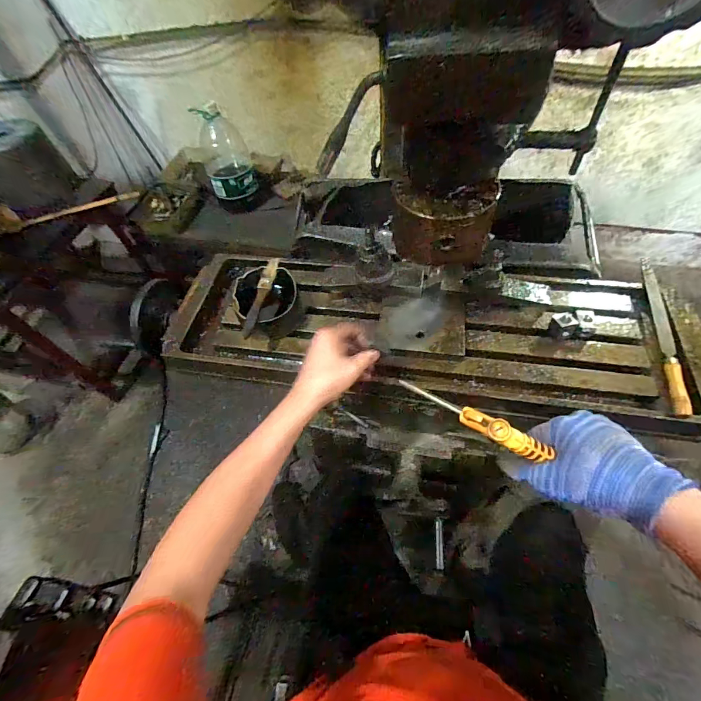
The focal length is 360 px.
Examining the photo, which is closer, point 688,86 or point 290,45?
point 688,86

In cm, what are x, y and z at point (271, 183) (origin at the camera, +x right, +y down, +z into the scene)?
(-32.2, -68.2, 147.3)

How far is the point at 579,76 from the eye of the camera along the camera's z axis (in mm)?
1205

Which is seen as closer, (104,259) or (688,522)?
(688,522)

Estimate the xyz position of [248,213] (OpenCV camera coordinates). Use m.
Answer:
(-0.401, -0.537, 1.419)

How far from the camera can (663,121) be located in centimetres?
127.9

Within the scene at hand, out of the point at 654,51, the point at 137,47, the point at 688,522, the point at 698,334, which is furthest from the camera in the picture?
the point at 137,47

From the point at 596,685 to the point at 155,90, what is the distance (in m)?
2.429

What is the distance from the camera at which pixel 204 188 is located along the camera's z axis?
1662mm

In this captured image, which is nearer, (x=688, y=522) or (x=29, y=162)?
(x=688, y=522)

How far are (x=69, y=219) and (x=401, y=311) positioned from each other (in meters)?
1.390

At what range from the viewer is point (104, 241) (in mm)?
1442

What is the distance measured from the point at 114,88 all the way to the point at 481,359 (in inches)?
79.76

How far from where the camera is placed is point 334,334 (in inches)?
16.49

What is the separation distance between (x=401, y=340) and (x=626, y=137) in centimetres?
148.4

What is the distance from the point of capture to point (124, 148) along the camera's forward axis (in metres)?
1.737

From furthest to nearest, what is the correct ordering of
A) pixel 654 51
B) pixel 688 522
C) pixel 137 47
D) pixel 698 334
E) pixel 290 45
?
pixel 137 47 > pixel 290 45 > pixel 654 51 > pixel 698 334 > pixel 688 522

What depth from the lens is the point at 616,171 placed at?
1.460 meters

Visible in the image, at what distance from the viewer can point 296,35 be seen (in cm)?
136.0

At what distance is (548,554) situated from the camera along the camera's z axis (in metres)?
0.567

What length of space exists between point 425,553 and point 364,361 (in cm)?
40.9

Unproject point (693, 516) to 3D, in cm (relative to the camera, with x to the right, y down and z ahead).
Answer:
(25.0, 12.2, 26.4)

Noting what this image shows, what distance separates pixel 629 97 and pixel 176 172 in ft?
6.413
